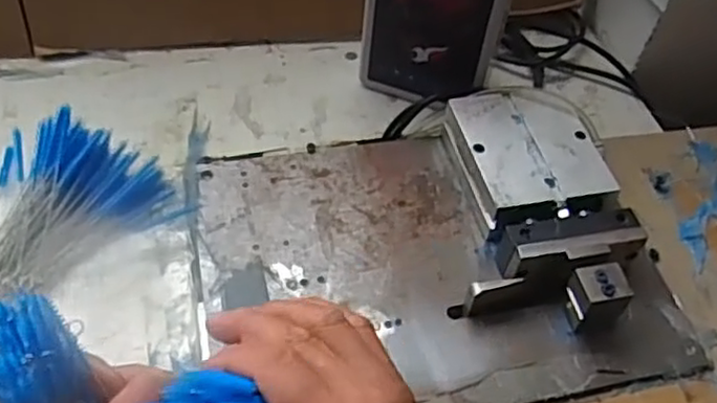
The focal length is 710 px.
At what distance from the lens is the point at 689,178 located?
57.8 cm

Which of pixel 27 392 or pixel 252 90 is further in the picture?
pixel 252 90

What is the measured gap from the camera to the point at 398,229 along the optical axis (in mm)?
518

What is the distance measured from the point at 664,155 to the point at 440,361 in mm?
283

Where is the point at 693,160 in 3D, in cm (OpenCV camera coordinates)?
(28.3, -3.5, 59.3)

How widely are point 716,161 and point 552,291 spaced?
0.229m

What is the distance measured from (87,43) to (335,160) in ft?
0.853

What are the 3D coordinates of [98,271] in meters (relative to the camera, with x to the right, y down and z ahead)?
(-0.177, 0.047, 0.492)

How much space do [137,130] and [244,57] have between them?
12.5 centimetres

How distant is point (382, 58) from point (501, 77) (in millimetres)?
120

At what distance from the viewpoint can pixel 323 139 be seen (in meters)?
0.583

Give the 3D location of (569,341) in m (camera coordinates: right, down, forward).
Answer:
(0.139, 0.092, 0.469)

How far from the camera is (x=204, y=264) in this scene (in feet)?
1.593

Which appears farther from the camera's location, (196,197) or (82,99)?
(82,99)

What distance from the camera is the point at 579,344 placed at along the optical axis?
468 mm

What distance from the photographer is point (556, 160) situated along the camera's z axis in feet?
1.699

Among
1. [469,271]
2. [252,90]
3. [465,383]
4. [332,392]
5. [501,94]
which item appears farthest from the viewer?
[252,90]

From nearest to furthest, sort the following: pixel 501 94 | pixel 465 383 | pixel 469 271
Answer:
pixel 465 383 → pixel 469 271 → pixel 501 94

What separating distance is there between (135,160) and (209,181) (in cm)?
6.3

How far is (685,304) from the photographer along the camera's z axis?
50.2 cm

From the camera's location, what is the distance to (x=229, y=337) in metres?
0.356

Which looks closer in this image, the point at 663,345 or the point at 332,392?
the point at 332,392

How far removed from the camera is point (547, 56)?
0.658m
